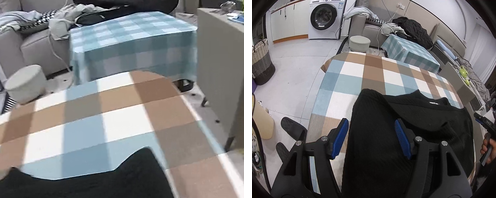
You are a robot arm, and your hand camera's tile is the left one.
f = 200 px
Tell me how far into the scene the point at (213, 99) sits, measured from the camera. Measure in inches. Round it. Answer in JSON. Answer: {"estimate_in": 31}
the depth at the point at (36, 181)? Measure in inches. Round it. Answer in JSON. Answer: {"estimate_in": 9}
depth of the point at (94, 67)
Measure in inches. Round it. Answer in JSON. Answer: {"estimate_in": 38}
Compared with the point at (207, 94), is the point at (25, 144) closer to the camera? Answer in JSON. Answer: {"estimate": true}
